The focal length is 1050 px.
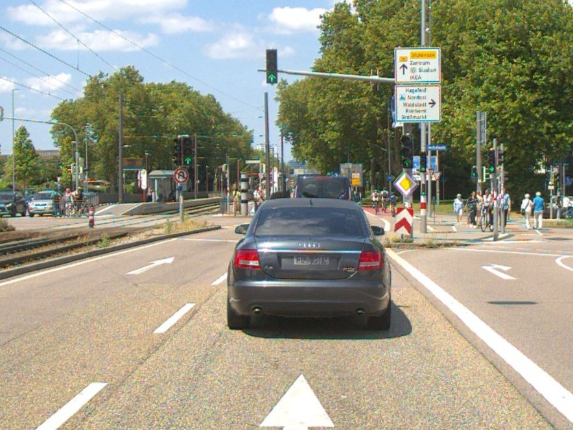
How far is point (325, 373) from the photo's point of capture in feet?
29.2

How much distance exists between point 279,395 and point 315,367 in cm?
134

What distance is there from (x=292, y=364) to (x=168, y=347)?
1482 mm

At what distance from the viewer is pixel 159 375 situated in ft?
28.8

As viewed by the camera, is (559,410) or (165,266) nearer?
(559,410)

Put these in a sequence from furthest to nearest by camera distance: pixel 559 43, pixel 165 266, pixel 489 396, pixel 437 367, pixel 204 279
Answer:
pixel 559 43 > pixel 165 266 > pixel 204 279 > pixel 437 367 > pixel 489 396

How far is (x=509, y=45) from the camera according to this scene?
75.5 m

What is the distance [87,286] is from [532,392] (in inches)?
399

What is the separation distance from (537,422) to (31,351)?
524 cm

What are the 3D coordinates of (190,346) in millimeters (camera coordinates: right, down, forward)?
(-952, 1241, 10480)

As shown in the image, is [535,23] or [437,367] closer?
[437,367]

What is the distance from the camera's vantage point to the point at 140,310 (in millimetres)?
13483

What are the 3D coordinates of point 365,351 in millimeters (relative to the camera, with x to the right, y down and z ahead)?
(764, 1255, 10139)

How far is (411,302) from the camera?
14602 millimetres

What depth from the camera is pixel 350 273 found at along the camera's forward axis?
10.7m

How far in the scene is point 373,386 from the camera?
8.29m

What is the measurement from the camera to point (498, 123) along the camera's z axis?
7517cm

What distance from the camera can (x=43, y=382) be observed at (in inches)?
332

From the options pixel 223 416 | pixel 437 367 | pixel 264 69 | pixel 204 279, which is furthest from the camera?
pixel 264 69

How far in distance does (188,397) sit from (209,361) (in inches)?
71.4

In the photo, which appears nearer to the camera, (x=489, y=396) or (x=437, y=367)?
(x=489, y=396)

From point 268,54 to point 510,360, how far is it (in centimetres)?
2729

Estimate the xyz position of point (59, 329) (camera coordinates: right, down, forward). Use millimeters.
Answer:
(-2495, 1199, 11744)
